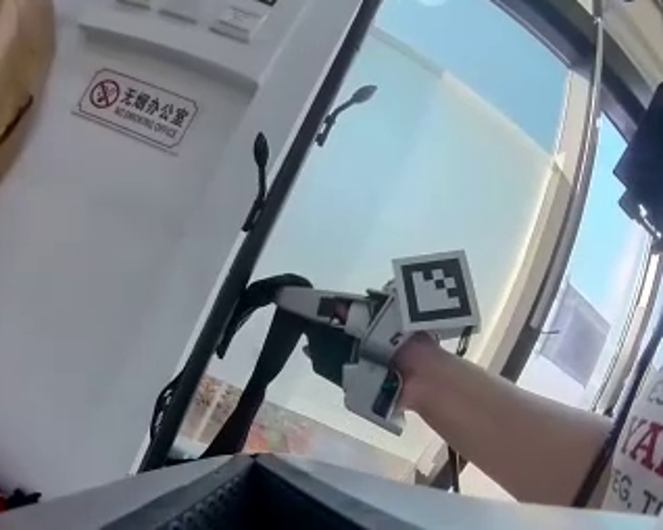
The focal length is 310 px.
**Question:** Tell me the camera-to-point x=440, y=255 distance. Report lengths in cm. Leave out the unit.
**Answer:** 27.4

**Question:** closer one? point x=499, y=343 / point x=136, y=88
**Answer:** point x=136, y=88

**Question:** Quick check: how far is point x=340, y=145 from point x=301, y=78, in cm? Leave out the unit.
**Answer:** 39.8

